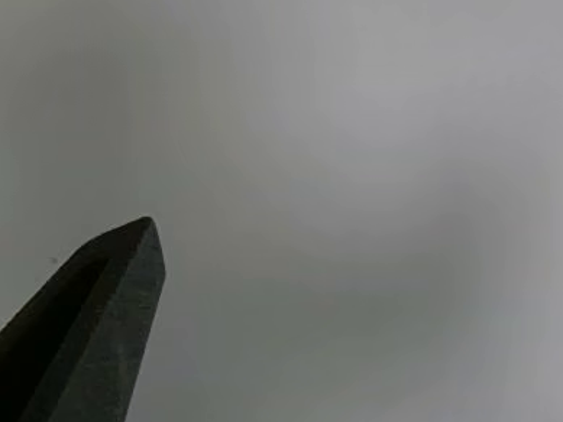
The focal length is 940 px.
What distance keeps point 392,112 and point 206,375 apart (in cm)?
8.8

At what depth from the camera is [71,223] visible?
268 mm

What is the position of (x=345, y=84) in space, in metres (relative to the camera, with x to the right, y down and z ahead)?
(0.019, -0.035, 0.266)

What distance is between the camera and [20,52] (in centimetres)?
27.8

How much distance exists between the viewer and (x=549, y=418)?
0.243 meters

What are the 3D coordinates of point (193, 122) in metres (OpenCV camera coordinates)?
(-0.023, -0.024, 0.269)

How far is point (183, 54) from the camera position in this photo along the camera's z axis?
10.75 inches

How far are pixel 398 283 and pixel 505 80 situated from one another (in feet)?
0.214

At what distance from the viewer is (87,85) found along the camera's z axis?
0.900ft

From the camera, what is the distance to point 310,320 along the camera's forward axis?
0.255 m

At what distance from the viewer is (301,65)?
269 mm

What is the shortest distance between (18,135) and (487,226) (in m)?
0.131

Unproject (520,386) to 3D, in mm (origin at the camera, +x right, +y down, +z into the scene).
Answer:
(65, 47, 245)

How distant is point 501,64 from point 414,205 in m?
0.048

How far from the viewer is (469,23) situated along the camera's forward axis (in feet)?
0.871

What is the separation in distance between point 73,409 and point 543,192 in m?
0.187

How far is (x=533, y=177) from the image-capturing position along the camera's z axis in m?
0.255
